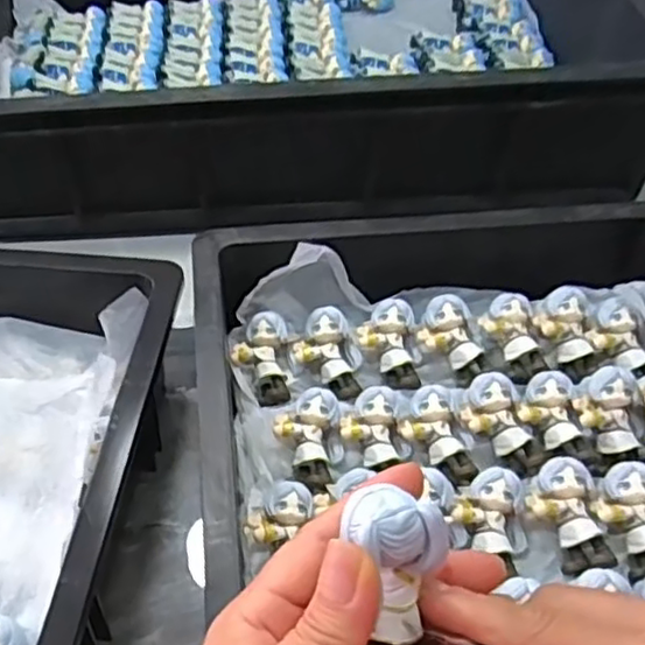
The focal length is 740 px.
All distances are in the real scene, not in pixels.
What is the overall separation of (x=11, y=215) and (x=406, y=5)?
50.1cm

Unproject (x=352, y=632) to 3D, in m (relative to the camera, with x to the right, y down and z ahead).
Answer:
(0.009, 0.089, 0.207)

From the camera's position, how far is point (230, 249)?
0.481 meters

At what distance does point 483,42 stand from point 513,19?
52 mm

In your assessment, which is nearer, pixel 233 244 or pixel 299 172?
pixel 233 244

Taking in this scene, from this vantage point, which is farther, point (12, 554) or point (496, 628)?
point (12, 554)

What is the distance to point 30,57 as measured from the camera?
0.760 metres

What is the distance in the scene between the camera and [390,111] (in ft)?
1.921

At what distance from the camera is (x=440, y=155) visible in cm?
62.3

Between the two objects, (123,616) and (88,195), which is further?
(88,195)

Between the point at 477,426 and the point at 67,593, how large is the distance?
254mm

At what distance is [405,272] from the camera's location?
0.529m

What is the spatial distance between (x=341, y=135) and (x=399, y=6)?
0.354 m

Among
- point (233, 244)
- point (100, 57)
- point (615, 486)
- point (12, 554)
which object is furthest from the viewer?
point (100, 57)

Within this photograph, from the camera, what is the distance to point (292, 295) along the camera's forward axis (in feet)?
1.678

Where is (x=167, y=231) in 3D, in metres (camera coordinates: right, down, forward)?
(-0.134, -0.076, 0.636)

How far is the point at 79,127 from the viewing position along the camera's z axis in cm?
55.4

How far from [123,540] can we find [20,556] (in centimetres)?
7.0

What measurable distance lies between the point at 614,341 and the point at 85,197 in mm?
396

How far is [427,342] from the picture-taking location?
1.622ft

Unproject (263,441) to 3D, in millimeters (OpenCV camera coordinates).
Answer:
(-37, 72, 442)

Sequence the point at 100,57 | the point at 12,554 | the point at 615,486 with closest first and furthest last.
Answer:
1. the point at 12,554
2. the point at 615,486
3. the point at 100,57

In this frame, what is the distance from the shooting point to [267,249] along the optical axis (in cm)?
49.1
